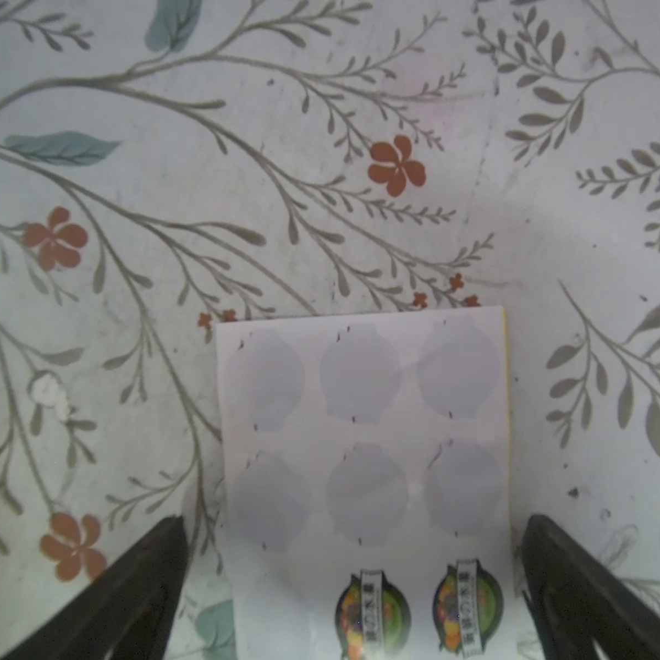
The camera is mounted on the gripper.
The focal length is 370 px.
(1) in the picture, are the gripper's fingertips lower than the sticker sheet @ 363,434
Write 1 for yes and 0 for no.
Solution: 1
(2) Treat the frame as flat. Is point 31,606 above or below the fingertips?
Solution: below
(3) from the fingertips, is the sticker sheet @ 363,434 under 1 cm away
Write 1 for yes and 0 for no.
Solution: 0
